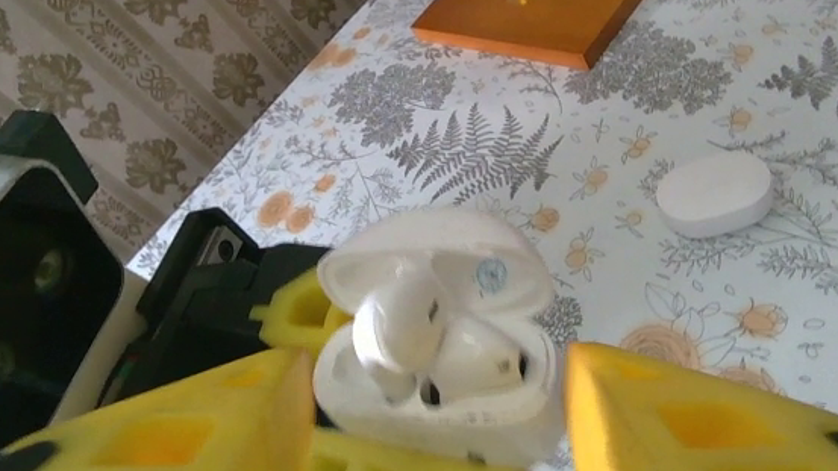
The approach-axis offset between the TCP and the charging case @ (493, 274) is 0.02 metres.
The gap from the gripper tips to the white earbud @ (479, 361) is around 0.01 metres.
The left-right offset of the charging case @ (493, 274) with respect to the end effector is 0.01 metres to the right.
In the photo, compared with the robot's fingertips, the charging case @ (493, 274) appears higher.
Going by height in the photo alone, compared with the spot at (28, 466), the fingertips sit higher.
